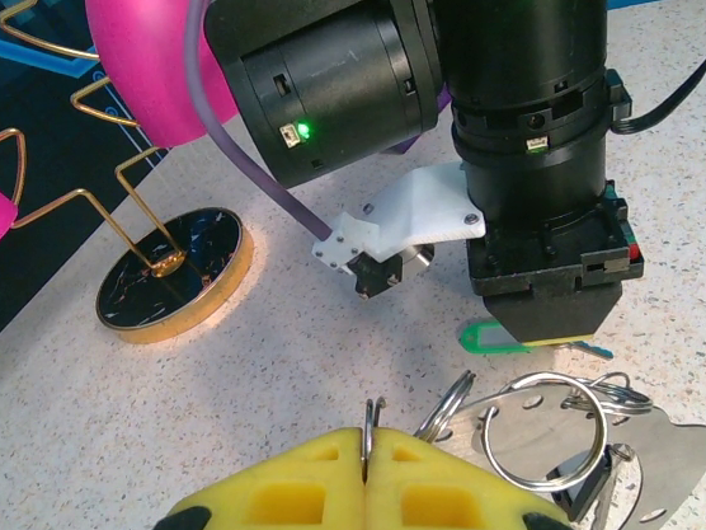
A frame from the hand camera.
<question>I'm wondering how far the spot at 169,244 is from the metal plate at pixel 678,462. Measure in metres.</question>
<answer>0.441</answer>
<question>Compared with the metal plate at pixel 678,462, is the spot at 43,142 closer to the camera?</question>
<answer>no</answer>
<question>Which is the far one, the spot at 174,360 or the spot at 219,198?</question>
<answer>spot at 219,198</answer>
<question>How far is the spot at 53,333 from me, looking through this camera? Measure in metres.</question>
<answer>0.488</answer>
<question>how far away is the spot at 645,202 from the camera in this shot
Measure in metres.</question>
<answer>0.330</answer>
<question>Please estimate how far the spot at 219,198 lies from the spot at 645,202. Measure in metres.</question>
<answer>0.413</answer>
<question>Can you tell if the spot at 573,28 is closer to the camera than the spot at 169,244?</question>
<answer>yes</answer>
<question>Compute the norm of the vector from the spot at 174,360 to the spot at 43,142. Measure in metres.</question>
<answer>0.351</answer>
